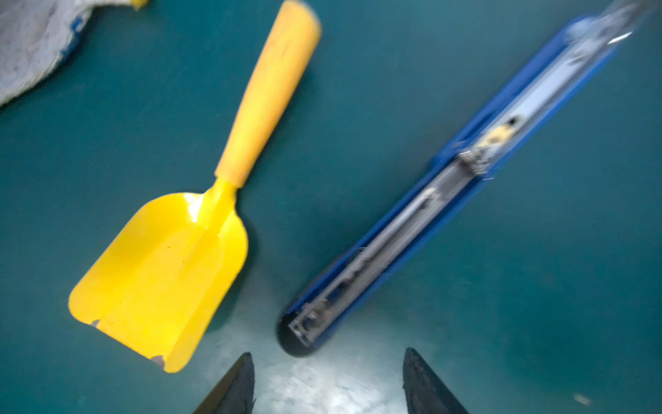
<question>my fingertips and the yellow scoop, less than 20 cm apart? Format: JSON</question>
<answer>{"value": true}</answer>
